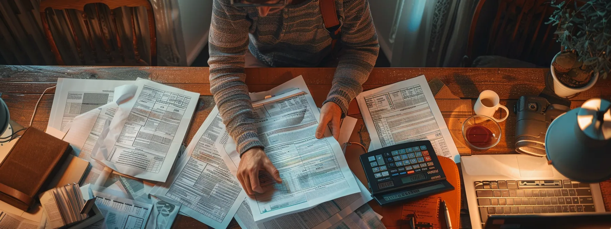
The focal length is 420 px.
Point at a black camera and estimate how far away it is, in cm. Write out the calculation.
Pixel: (534, 123)
Edge pixels: (525, 154), (542, 97)
Size in pixels = sqrt((542 - 525)^2 + (154 - 97)^2) = 59 px
Actual size ≈ 13.0 cm
Distance from the camera = focal length * actual size / size in pixels = 420 * 13.0 / 59 = 92.5 cm
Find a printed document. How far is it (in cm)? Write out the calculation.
Pixel: (293, 157)
Edge pixels: (281, 85), (309, 208)
Size in pixels = sqrt((309 - 281)^2 + (208 - 85)^2) = 126 px
Actual size ≈ 26.6 cm
Distance from the camera = focal length * actual size / size in pixels = 420 * 26.6 / 126 = 88.7 cm
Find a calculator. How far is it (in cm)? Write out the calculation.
Pixel: (404, 172)
Edge pixels: (365, 172), (442, 172)
Size in pixels = 442 - 365 = 77 px
Actual size ≈ 15.9 cm
Distance from the camera = focal length * actual size / size in pixels = 420 * 15.9 / 77 = 86.7 cm
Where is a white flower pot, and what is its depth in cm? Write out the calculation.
Pixel: (566, 89)
Edge pixels: (553, 80), (591, 87)
Size in pixels = sqrt((591 - 553)^2 + (87 - 80)^2) = 39 px
Actual size ≈ 8.6 cm
Distance from the camera = focal length * actual size / size in pixels = 420 * 8.6 / 39 = 92.6 cm
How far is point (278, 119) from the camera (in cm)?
94.7
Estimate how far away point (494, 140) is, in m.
0.929
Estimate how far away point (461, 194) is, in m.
0.869
